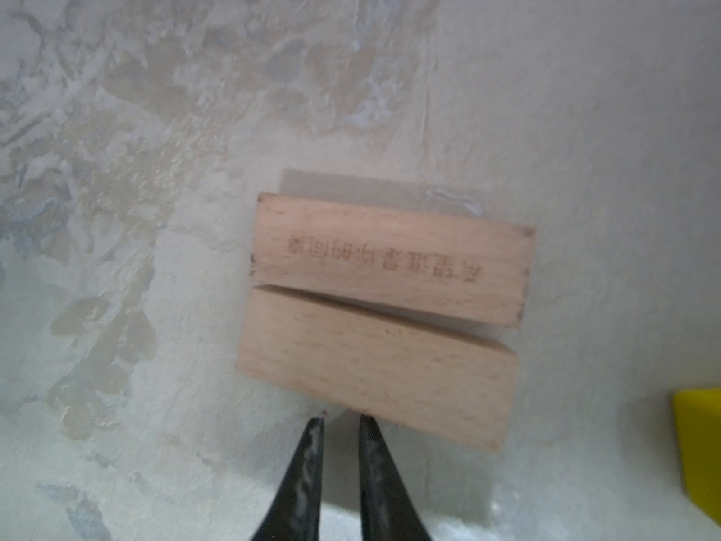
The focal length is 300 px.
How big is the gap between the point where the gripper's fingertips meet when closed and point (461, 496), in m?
0.04

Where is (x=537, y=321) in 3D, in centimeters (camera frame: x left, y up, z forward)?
(-5.1, -1.4, 9.3)

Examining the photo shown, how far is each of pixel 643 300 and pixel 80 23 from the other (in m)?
0.21

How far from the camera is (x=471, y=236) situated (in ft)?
0.26

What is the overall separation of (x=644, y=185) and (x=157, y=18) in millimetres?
167

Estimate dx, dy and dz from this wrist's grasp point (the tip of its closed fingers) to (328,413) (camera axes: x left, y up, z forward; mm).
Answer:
(4, 5, 6)

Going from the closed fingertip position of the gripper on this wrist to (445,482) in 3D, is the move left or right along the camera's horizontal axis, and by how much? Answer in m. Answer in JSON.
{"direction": "right", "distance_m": 0.033}

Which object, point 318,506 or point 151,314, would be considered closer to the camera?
point 318,506

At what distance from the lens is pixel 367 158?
0.10 metres

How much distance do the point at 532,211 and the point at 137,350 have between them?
0.14 metres

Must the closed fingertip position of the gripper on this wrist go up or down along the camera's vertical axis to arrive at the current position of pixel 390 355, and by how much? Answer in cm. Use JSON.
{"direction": "up", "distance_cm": 2.8}

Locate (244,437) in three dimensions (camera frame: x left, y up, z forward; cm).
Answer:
(4.1, -5.4, 10.5)

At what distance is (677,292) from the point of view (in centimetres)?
8.8

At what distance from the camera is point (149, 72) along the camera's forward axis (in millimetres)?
107

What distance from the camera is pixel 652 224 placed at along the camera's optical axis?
0.09m

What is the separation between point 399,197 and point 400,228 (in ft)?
0.06

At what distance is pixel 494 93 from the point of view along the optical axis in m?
0.09

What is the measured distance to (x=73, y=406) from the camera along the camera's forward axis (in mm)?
114

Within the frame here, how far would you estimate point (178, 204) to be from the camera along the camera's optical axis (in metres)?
0.11

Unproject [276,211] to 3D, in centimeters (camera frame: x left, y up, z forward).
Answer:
(2.5, 1.6, 8.7)

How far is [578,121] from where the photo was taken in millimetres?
90

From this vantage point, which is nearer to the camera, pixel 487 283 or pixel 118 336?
pixel 487 283

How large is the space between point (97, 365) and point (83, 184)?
2.60 inches

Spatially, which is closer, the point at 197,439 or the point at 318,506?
the point at 318,506
